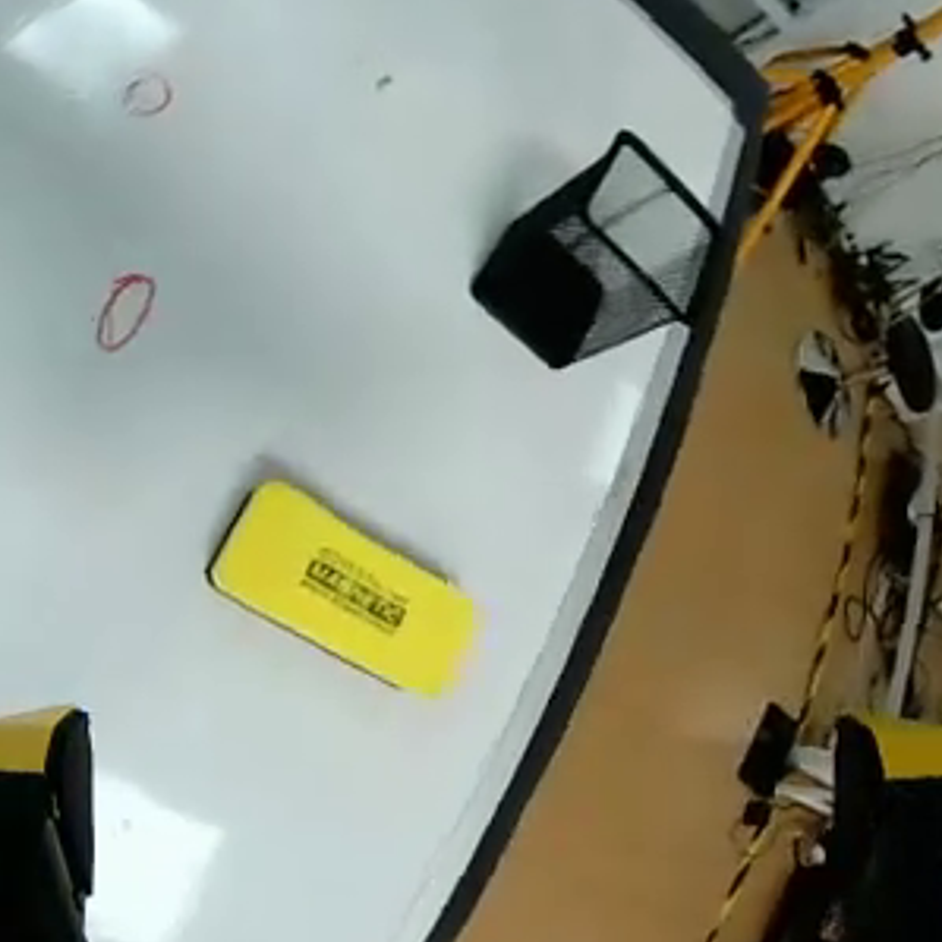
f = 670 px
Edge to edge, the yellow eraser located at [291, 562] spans 47 millimeters.
